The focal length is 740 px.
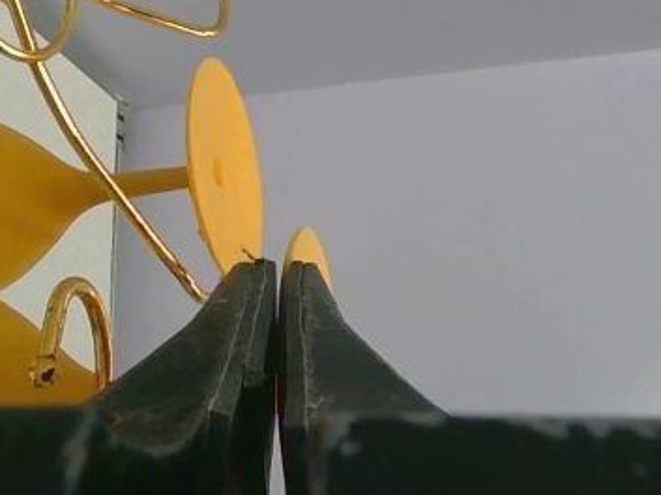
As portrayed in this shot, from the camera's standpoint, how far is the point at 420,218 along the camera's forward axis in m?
0.934

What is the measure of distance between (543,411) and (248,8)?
0.568m

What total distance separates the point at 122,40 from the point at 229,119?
2.221 feet

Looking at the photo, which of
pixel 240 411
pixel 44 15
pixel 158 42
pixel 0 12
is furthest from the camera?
pixel 158 42

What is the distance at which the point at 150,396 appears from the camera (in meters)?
0.080

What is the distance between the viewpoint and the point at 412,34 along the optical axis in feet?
2.855

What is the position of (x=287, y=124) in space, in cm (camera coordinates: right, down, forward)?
(-5.9, -16.9, 99.7)

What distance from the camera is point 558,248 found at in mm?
898

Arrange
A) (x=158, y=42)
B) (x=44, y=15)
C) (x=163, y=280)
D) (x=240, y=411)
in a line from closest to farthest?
(x=240, y=411) → (x=44, y=15) → (x=158, y=42) → (x=163, y=280)

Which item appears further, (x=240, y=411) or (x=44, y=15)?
(x=44, y=15)

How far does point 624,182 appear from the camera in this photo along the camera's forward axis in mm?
901

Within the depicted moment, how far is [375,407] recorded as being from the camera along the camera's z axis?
0.077 meters

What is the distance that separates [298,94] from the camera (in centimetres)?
100.4

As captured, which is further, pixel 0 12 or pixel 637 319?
pixel 637 319

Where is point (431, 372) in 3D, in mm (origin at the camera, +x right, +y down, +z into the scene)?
(120, 147, 889)

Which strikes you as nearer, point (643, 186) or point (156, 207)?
point (643, 186)

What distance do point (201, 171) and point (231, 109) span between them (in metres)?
0.040

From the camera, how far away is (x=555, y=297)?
886 millimetres

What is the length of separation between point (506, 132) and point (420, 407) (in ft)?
2.958

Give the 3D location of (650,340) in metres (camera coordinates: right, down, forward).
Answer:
(0.369, 0.106, 0.860)

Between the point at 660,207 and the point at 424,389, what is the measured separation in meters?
0.359

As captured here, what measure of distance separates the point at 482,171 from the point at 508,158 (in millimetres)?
37

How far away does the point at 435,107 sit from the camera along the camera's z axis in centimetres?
96.4
